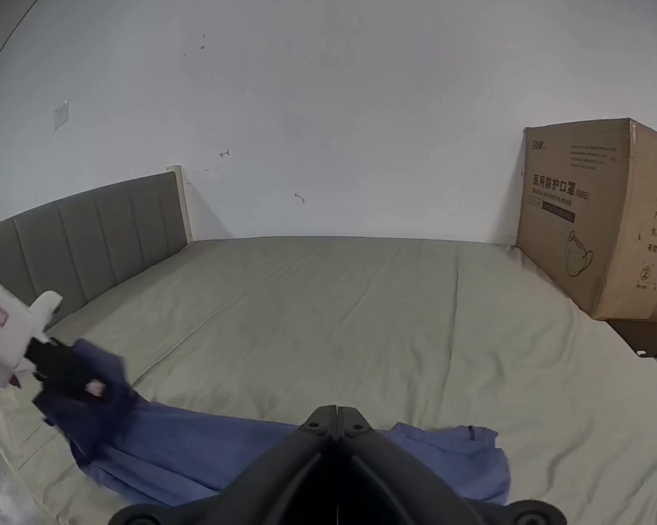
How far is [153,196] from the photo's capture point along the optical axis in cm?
104.5

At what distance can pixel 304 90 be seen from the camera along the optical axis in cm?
101.2

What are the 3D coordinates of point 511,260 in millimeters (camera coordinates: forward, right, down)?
(857, 637, -19)

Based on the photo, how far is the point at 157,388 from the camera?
1.253ft

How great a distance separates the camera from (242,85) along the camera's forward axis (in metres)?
1.039

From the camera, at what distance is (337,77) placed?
0.970 meters

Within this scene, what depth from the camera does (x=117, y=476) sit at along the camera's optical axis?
195mm

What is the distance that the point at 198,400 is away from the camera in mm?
363

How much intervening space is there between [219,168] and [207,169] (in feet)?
0.216

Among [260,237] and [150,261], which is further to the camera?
[260,237]

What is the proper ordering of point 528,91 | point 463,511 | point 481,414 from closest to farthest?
point 463,511, point 481,414, point 528,91

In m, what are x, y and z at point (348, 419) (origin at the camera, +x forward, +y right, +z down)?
(0.089, 0.007, 0.055)

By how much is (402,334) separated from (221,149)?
110.7cm

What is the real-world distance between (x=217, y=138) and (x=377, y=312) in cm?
105.8

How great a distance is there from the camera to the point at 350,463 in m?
0.070

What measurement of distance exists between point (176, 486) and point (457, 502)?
0.294 metres

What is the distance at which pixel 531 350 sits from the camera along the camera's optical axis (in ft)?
1.377

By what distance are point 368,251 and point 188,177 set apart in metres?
0.931

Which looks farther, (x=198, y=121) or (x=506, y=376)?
(x=198, y=121)

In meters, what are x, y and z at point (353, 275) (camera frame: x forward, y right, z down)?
(0.774, 0.068, 0.036)

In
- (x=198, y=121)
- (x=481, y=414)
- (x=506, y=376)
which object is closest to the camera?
(x=481, y=414)

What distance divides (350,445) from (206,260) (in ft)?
3.404

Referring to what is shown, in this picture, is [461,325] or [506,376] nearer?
[506,376]
